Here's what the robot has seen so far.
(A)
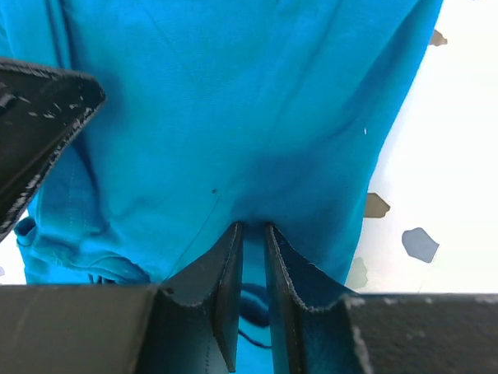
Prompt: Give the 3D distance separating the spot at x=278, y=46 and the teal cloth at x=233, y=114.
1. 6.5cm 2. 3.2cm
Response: 2

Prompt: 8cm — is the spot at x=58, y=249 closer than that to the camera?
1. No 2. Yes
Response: 1

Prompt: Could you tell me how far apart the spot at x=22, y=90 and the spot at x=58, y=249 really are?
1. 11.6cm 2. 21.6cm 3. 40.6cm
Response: 1

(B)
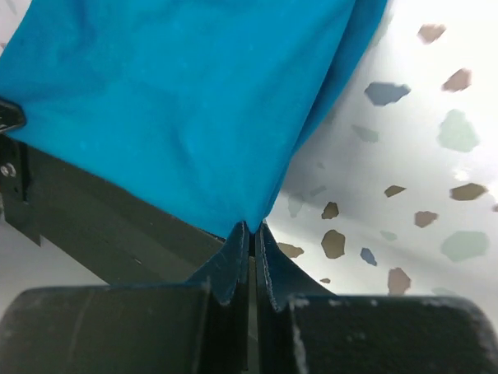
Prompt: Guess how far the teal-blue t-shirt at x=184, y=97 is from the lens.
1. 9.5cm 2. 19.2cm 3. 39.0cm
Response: 2

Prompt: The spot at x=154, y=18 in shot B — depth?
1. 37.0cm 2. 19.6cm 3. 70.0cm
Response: 2

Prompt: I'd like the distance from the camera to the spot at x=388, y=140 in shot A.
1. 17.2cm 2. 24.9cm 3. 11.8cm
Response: 3

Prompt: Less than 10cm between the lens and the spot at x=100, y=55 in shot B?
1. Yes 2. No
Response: 2

